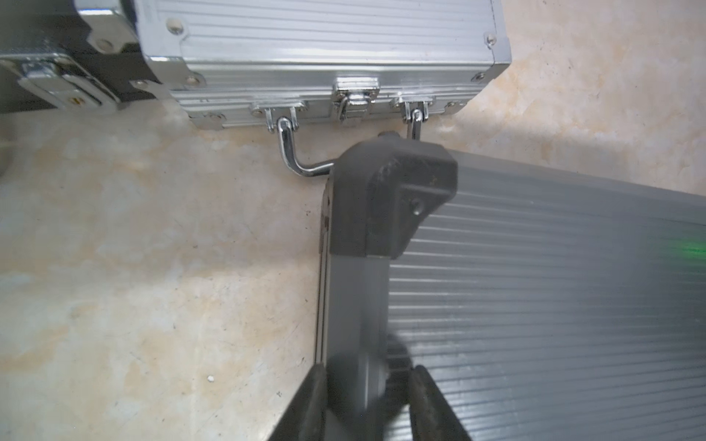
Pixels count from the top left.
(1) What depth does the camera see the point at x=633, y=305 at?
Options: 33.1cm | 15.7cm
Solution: 15.7cm
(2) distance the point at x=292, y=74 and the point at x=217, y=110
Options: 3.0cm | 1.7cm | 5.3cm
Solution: 5.3cm
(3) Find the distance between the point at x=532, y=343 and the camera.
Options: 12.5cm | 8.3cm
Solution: 12.5cm
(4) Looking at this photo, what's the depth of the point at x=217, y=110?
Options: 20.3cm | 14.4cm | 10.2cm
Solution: 14.4cm
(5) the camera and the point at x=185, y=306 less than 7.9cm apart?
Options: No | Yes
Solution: No
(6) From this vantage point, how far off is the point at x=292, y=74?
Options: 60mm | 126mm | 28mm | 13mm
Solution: 126mm
